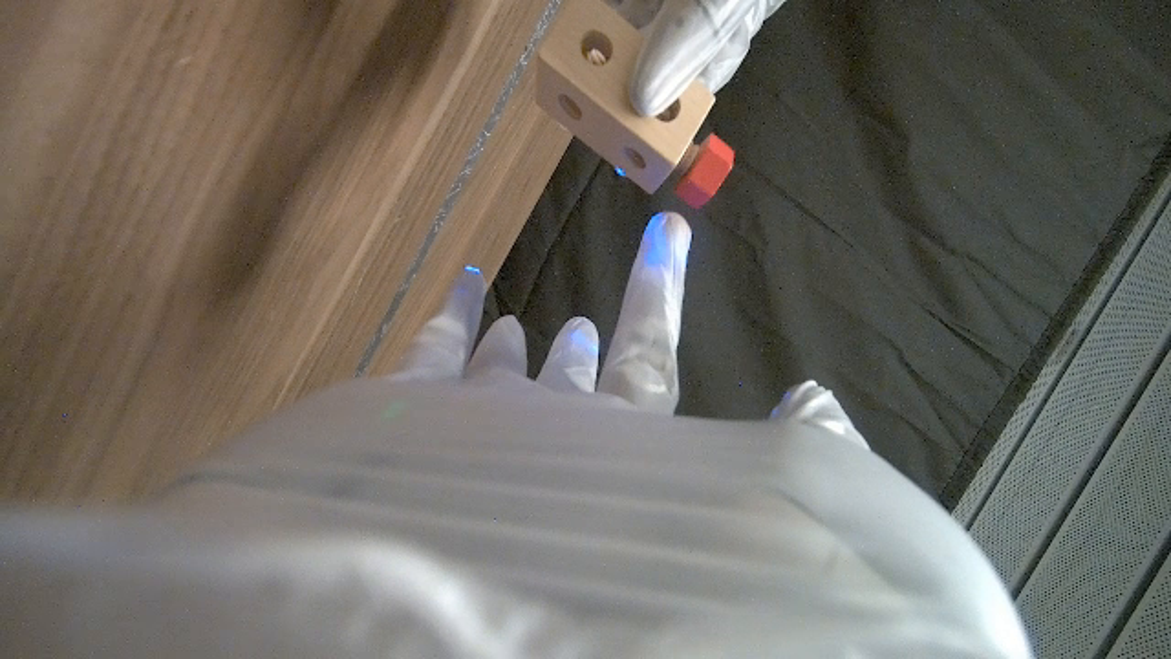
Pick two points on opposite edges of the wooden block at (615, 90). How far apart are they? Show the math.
Real span: about 6.4 cm
Edge pixels: (547, 37), (689, 147)
Apparent span = sqrt((689 - 547)^2 + (147 - 37)^2) = 180 px
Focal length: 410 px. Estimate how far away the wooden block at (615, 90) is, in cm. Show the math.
Depth = focal length * real span / apparent span = 410 * 6.4 / 180 = 14.6 cm
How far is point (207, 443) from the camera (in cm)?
25.1
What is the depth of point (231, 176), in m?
0.18
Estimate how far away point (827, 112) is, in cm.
62.3
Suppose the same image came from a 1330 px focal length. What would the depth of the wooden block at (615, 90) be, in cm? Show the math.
Depth = focal length * real span / apparent span = 1330 * 6.4 / 180 = 47.3 cm
